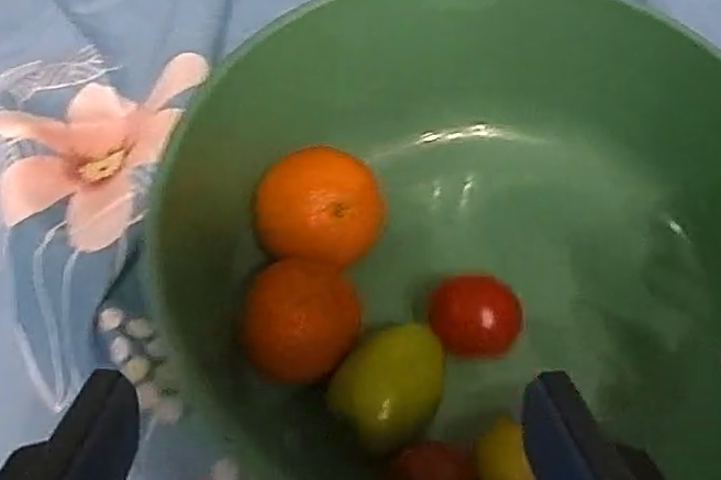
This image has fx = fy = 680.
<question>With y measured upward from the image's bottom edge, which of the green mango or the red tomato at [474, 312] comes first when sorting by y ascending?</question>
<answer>the green mango</answer>
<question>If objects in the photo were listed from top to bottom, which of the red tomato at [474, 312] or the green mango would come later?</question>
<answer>the green mango</answer>
